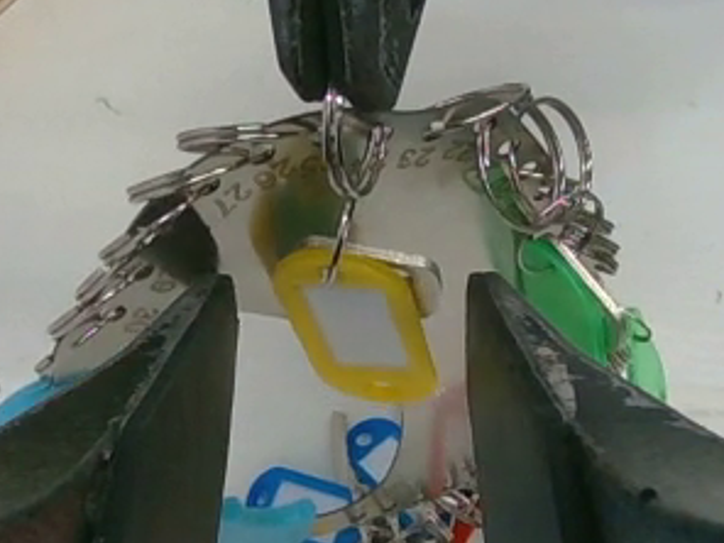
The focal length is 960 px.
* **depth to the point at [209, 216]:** 14.8 centimeters
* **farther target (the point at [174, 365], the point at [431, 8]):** the point at [431, 8]
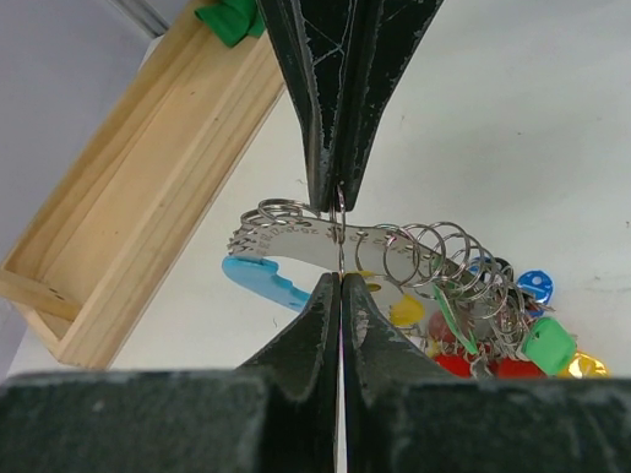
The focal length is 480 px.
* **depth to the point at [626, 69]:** 32.1 centimeters
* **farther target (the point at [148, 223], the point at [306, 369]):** the point at [148, 223]
